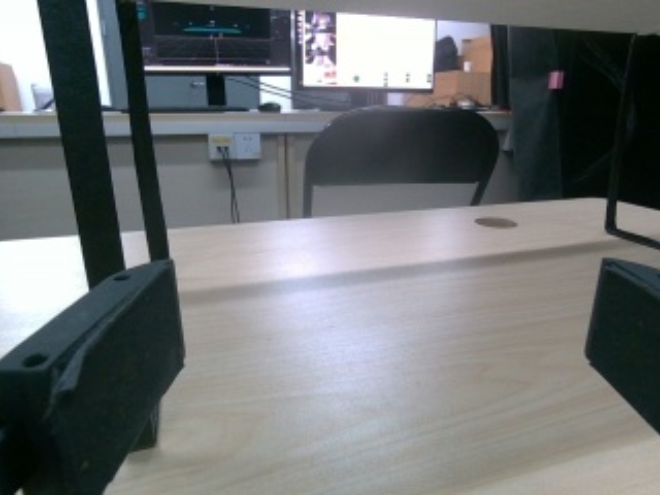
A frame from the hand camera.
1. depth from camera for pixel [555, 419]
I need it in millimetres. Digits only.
200
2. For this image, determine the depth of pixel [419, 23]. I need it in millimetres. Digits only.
1818
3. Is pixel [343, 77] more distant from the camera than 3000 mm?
no
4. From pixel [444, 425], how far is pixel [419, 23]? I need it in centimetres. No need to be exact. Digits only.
193
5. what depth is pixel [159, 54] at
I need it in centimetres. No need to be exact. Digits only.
166
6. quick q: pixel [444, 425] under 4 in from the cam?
no
